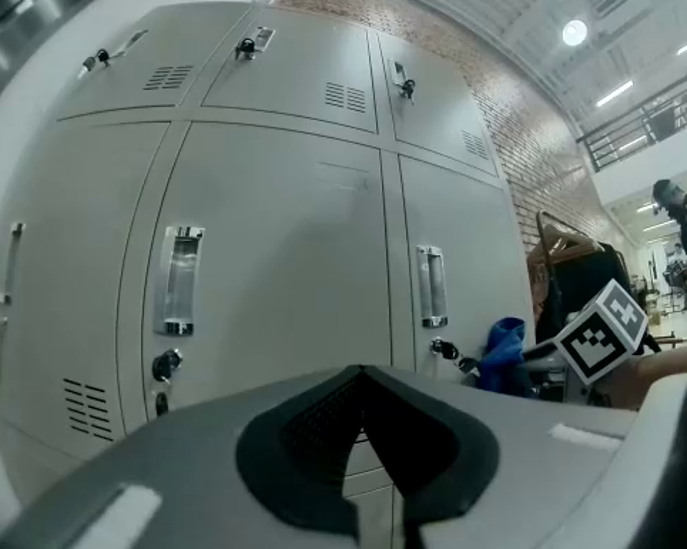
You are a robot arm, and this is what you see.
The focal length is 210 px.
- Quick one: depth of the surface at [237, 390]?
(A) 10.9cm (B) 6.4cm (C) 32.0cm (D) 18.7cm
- (D) 18.7cm
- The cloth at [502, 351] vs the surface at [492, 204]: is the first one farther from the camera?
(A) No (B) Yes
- (A) No
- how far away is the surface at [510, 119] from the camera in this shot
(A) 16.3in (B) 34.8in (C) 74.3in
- (C) 74.3in
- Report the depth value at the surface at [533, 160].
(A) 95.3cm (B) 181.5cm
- (B) 181.5cm
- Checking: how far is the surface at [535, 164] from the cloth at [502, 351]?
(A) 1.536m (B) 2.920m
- (B) 2.920m
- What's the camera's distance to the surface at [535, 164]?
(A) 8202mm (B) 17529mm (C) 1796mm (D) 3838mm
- (C) 1796mm
